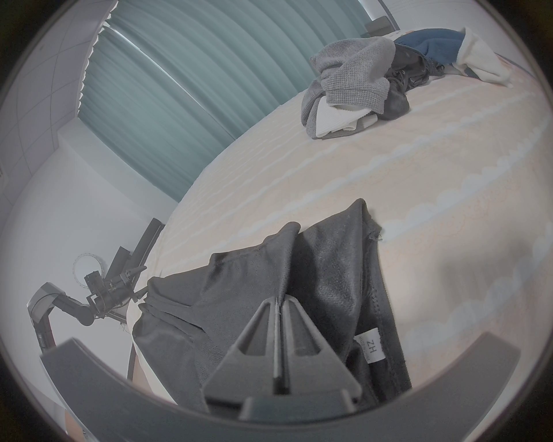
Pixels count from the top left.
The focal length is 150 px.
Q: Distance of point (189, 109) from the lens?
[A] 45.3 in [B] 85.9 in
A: A
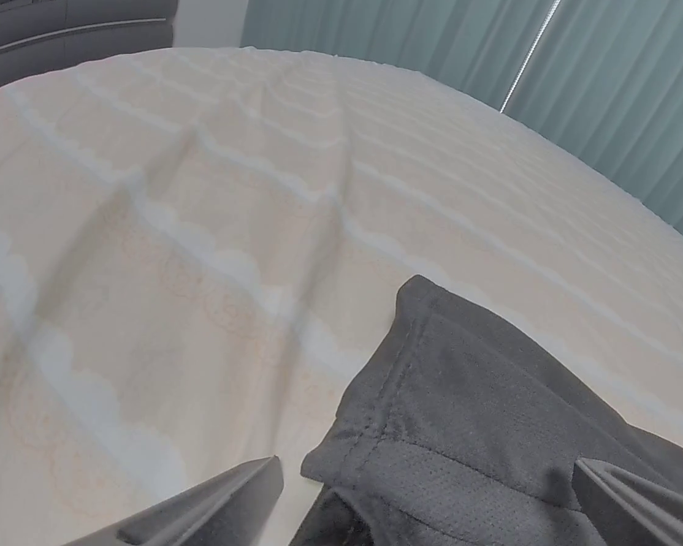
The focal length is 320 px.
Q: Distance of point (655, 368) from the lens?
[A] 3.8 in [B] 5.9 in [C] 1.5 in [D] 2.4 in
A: B
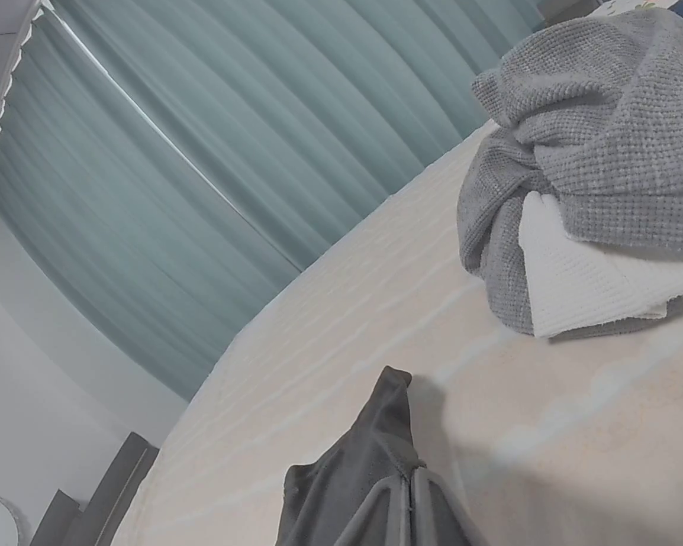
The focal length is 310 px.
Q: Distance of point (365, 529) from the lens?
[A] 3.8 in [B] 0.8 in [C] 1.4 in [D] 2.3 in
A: D
